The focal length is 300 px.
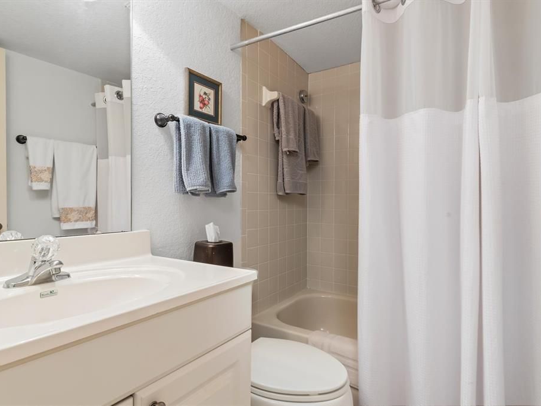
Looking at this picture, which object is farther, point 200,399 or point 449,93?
point 449,93

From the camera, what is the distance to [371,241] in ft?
3.67

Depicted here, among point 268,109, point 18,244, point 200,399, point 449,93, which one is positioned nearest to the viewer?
point 200,399

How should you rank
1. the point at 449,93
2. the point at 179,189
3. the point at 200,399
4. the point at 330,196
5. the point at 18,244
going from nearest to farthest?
1. the point at 200,399
2. the point at 18,244
3. the point at 449,93
4. the point at 179,189
5. the point at 330,196

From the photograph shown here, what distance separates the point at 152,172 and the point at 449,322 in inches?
47.1

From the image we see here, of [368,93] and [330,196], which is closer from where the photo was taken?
[368,93]

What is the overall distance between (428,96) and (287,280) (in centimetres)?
144

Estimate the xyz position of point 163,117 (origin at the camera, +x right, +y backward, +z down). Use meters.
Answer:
(-0.41, -1.19, -0.33)

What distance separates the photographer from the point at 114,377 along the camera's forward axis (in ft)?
1.76

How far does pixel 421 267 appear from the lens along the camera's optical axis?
3.33ft

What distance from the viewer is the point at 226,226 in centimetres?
155

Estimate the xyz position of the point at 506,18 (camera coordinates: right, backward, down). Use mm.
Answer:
(746, -932, -585)

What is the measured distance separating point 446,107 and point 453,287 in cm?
61

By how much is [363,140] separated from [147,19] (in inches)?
36.7

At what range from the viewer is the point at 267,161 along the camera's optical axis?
1.83m

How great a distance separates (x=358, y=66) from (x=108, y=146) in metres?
1.76

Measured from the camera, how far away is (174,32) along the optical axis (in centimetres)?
127

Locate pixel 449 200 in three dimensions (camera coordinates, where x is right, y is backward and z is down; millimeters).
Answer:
(610, -1014, -9)

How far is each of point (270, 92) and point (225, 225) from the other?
0.79 meters

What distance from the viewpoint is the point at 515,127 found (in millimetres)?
921

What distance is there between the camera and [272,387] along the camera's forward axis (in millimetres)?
985

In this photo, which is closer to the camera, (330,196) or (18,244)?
(18,244)

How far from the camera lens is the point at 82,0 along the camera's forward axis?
1.01 m
